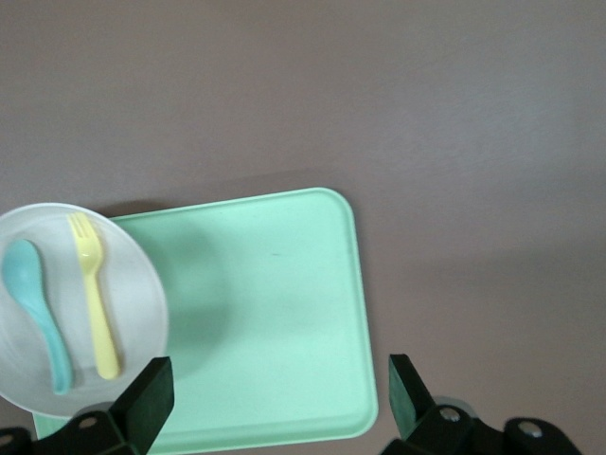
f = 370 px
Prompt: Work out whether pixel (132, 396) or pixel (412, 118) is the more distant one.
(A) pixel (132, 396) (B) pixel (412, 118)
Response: B

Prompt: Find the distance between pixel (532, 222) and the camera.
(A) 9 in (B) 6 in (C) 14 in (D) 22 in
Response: C

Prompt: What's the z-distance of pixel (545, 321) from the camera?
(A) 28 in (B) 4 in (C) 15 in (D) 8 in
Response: C

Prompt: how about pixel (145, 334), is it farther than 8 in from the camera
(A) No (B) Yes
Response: B

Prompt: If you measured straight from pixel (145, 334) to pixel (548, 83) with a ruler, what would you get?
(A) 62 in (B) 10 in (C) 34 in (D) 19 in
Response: D

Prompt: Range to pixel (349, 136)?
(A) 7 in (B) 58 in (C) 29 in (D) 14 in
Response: D

